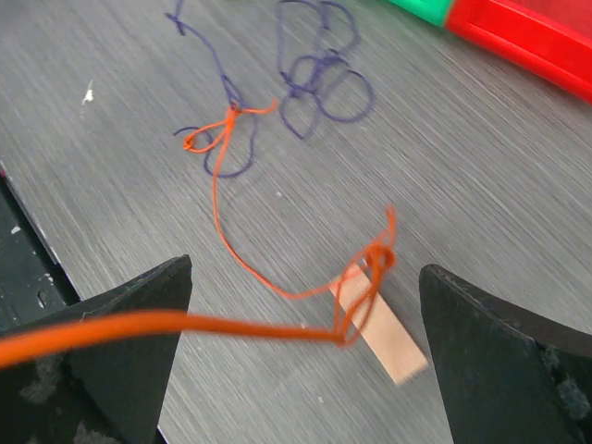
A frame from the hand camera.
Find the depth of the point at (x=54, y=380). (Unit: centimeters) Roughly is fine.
Somewhere near 7 cm.
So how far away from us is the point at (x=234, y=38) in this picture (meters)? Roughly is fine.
Approximately 0.33 m.
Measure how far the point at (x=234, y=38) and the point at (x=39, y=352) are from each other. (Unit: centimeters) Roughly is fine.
Roughly 31 cm.
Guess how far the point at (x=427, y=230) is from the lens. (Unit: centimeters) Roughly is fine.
27 cm.
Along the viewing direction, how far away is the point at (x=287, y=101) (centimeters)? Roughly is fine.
About 31 cm.
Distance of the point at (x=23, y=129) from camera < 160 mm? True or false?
false
